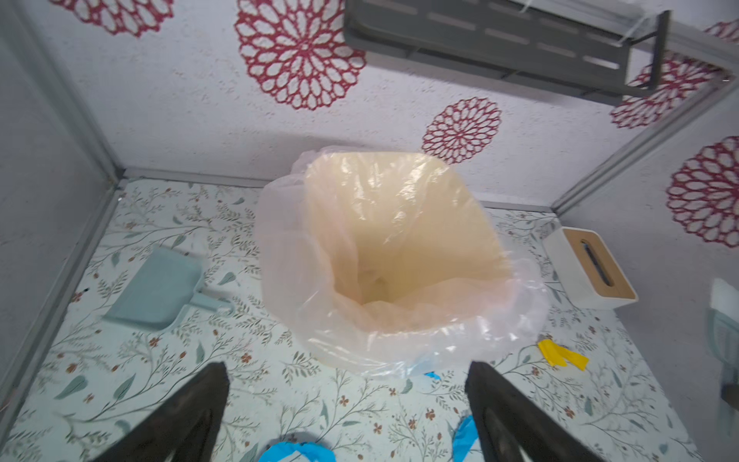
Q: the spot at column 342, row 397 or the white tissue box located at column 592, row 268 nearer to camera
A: The spot at column 342, row 397.
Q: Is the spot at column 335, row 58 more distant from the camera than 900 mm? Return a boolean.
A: False
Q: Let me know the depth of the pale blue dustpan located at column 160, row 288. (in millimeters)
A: 438 mm or so.
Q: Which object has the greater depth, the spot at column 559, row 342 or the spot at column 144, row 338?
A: It's the spot at column 559, row 342.
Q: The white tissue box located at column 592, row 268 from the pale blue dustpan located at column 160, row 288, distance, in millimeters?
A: About 904 mm apart.
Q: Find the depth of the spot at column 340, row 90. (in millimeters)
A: I'd say 481 mm.
